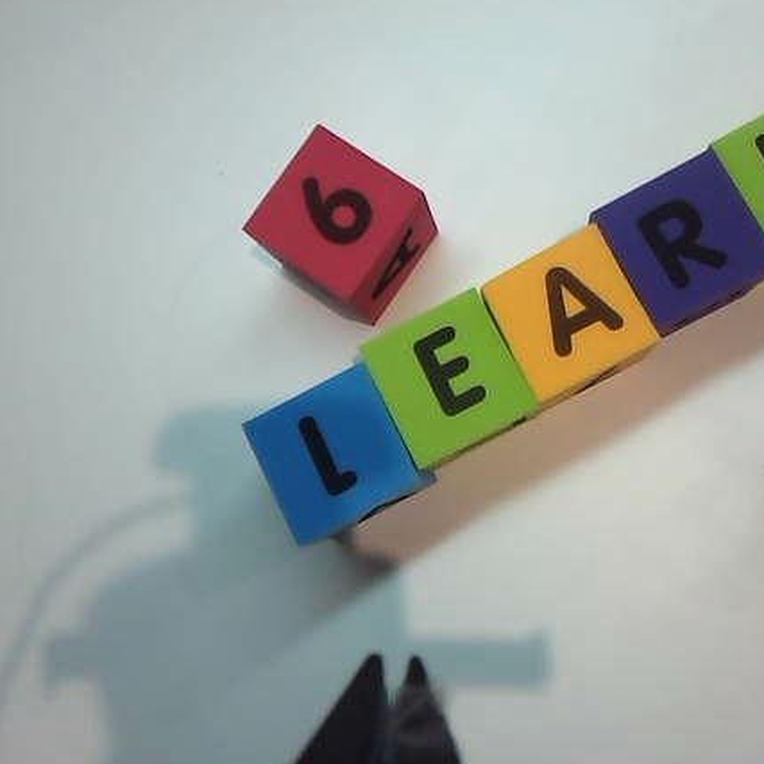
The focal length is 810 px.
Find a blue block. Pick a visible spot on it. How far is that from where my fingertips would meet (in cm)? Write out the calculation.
Where the fingertips would meet: at (392, 689), depth: about 9.5 cm
Blue block: at (331, 451), depth: about 29.4 cm
Ahead = object depth - fingertip depth = 29.4 - 9.5 = 19.9 cm
Right of the fingertips: about -4.1 cm
Down from the fingertips: about -0.6 cm
Straight-line distance = sqrt(ahead^2 + right^2 + down^2) = sqrt(19.9^2 + (-4.1)^2 + (-0.6)^2) = 20.3 cm
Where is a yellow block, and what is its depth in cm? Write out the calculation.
Position in the image: (569, 315)
Opposite edges: (536, 256), (602, 375)
Size in the image = sqrt((602 - 536)^2 + (375 - 256)^2) = 136 px
Physical size: about 5.0 cm
Distance = focal length * physical size / size in the image = 810 * 5.0 / 136 = 29.8 cm
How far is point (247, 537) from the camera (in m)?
0.344
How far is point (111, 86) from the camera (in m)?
0.376
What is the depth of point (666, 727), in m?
0.320
